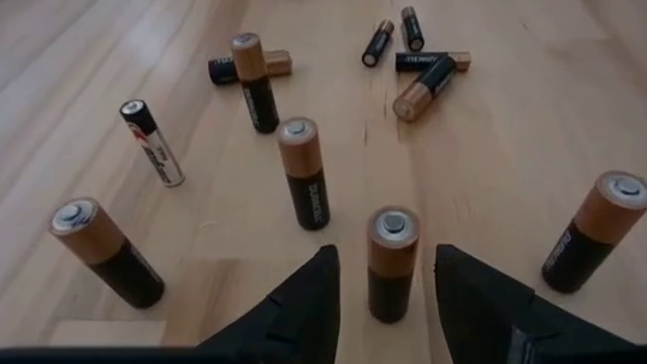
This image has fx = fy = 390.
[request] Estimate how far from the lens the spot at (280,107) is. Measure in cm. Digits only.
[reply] 22.1
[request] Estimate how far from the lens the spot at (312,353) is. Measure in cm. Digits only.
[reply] 6.8
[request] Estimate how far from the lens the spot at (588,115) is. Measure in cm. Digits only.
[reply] 19.1
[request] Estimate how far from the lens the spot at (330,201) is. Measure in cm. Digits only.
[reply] 17.1
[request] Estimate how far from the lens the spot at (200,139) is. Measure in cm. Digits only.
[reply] 20.9
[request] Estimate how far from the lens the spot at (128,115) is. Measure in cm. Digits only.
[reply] 15.8
